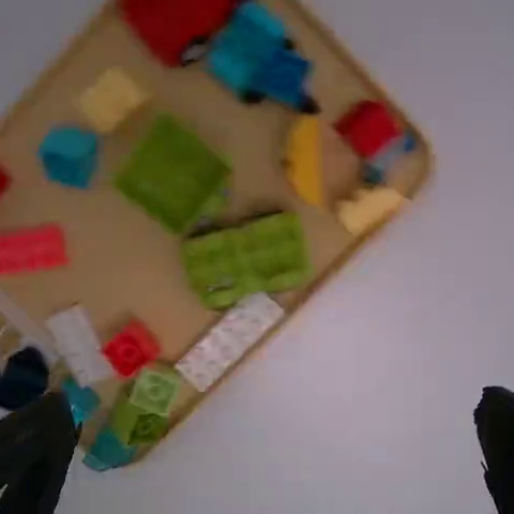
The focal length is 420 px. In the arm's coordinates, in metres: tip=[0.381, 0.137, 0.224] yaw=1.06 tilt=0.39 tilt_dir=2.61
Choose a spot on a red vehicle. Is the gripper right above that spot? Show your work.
Red vehicle: pixel (177, 29)
Spot straight below the gripper: (274, 288)
Offset right in the picture ≈ -0.067 m
Offset up in the picture ≈ 0.185 m
Picture right, in the arm's axes = (cos(yaw), sin(yaw)) = (cos(1.06), sin(1.06)) = (0.489, 0.872)
Picture up, in the arm's axes = (-sin(yaw), cos(yaw)) = (-0.872, 0.489)
Move = offset right × picture right + offset up × picture up = -0.067 × (0.489, 0.872) + 0.185 × (-0.872, 0.489) = (-0.194, 0.032) m
New position = tip + move = (0.381, 0.137) + (-0.194, 0.032) = (0.187, 0.169) m
Distance to move = √((-0.194)² + 0.032²) = 0.197 m
Lined up (within 0.02 m)? 0.197 ≥ 0.02, so no
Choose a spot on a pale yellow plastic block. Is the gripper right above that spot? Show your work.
Pale yellow plastic block: pixel (112, 99)
Spot straight below the gripper: (274, 288)
Offset right in the picture ≈ -0.118 m
Offset up in the picture ≈ 0.141 m
Picture right, in the arm's axes = (cos(yaw), sin(yaw)) = (cos(1.06), sin(1.06)) = (0.489, 0.872)
Picture up, in the arm's axes = (-sin(yaw), cos(yaw)) = (-0.872, 0.489)
Move = offset right × picture right + offset up × picture up = -0.118 × (0.489, 0.872) + 0.141 × (-0.872, 0.489) = (-0.181, -0.034) m
New position = tip + move = (0.381, 0.137) + (-0.181, -0.034) = (0.200, 0.103) m
Distance to move = √((-0.181)² + (-0.034)²) = 0.184 m
Lined up (within 0.02 m)? 0.184 ≥ 0.02, so no
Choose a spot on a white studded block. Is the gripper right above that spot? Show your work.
White studded block: pixel (70, 326)
Spot straight below the gripper: (274, 288)
Offset right in the picture ≈ -0.165 m
Offset up in the picture ≈ -0.033 m
Picture right, in the arm's axes = (cos(yaw), sin(yaw)) = (cos(1.06), sin(1.06)) = (0.489, 0.872)
Picture up, in the arm's axes = (-sin(yaw), cos(yaw)) = (-0.872, 0.489)
Move = offset right × picture right + offset up × picture up = -0.165 × (0.489, 0.872) + (-0.033) × (-0.872, 0.489) = (-0.052, -0.160) m
New position = tip + move = (0.381, 0.137) + (-0.052, -0.160) = (0.329, -0.023) m
Distance to move = √((-0.052)² + (-0.160)²) = 0.168 m
Lined up (within 0.02 m)? 0.168 ≥ 0.02, so no
